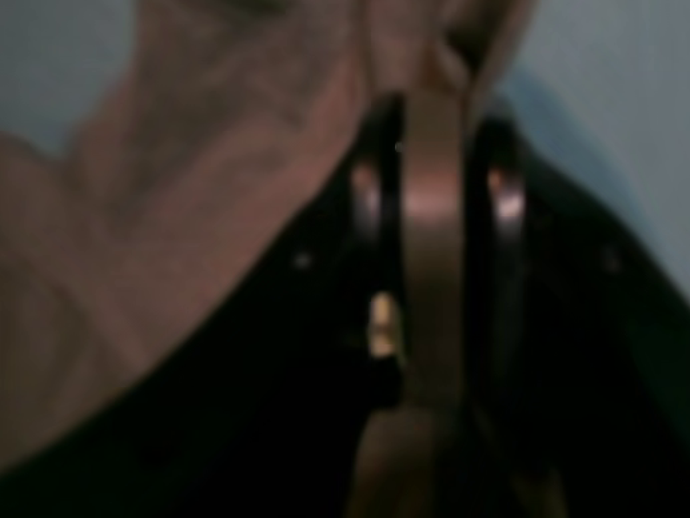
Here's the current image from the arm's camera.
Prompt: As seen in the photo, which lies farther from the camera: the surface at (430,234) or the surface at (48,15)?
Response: surface at (48,15)

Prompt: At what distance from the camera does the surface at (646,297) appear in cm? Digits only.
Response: 7.4

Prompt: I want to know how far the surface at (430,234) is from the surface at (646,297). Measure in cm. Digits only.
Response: 2.9

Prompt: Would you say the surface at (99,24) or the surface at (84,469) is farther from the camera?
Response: surface at (99,24)

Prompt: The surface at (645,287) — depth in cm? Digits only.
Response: 7.6

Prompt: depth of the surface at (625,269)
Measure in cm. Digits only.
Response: 7.8

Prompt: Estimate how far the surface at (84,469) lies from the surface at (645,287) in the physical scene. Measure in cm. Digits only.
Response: 5.5

